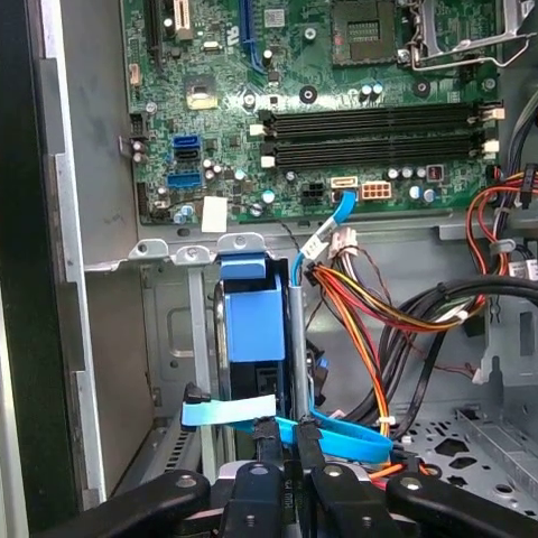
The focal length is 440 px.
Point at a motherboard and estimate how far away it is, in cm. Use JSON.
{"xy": [272, 107], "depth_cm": 30.1}
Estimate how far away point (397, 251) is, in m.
0.32
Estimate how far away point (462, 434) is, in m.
0.30
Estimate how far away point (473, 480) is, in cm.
24.4
